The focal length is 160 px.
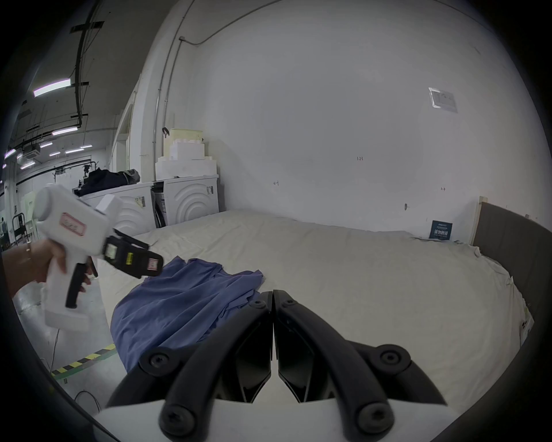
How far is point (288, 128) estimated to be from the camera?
3.707 ft

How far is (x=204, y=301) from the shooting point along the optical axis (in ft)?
1.122

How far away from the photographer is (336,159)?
3.324 feet

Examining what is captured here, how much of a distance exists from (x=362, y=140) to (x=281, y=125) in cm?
62.8

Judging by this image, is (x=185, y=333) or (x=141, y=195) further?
(x=141, y=195)

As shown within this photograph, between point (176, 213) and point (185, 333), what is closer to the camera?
point (185, 333)

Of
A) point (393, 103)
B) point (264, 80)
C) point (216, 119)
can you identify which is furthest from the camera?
point (216, 119)

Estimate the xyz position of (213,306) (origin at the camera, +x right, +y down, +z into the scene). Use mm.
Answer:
(-139, 190, 316)

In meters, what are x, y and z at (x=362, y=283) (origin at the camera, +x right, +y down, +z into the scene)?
(0.270, 0.194, 0.441)

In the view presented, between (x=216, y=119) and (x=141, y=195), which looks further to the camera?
(x=216, y=119)

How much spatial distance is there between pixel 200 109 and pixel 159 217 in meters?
1.432

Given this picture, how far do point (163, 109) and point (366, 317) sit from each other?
2.603 m

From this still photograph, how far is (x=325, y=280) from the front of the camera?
0.478 meters

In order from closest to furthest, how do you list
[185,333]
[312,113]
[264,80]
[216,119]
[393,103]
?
[185,333] → [393,103] → [312,113] → [264,80] → [216,119]

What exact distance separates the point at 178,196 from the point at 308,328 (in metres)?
1.355

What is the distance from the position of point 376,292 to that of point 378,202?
740mm

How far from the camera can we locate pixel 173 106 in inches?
60.17

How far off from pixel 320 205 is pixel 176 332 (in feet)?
3.617

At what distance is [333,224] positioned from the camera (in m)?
1.129

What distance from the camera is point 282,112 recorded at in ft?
3.647

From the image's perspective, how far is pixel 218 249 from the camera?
0.685m

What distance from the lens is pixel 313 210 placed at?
1189mm

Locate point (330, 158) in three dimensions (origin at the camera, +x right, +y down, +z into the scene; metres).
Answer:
(0.372, -0.432, 1.034)
